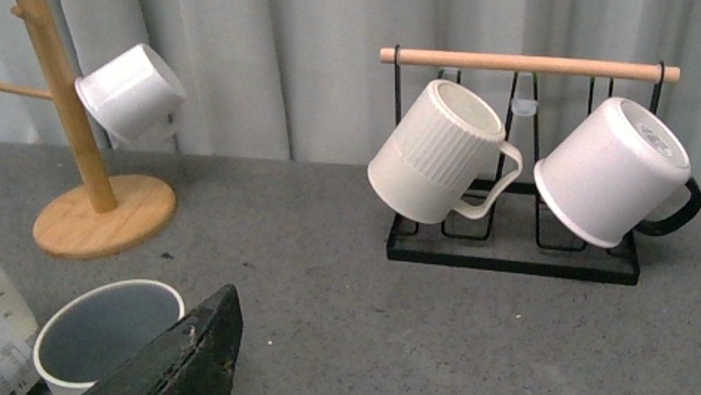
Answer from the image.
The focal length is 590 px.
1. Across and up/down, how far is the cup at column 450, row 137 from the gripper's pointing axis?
It's 1.1 centimetres to the right and 13.8 centimetres down in the gripper's frame.
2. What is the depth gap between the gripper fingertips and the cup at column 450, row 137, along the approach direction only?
Still 32.9 centimetres.
